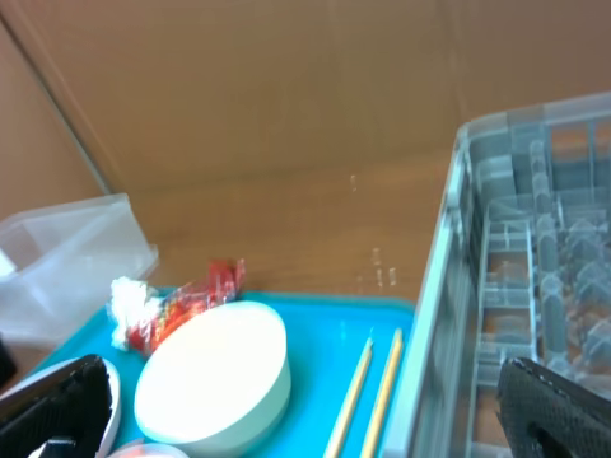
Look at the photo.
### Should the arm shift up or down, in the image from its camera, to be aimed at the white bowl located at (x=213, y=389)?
Down.

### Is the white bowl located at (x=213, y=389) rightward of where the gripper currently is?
No.

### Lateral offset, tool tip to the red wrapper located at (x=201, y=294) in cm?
Left: 10.9 cm.

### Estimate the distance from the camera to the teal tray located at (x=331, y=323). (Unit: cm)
36.7 cm.

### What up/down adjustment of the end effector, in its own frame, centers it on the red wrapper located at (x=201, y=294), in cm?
Down: 17.1 cm.

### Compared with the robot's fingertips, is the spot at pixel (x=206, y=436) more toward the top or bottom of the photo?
Bottom.

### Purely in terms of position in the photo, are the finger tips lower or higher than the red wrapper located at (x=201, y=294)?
Lower.

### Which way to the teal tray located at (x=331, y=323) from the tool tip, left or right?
Right.

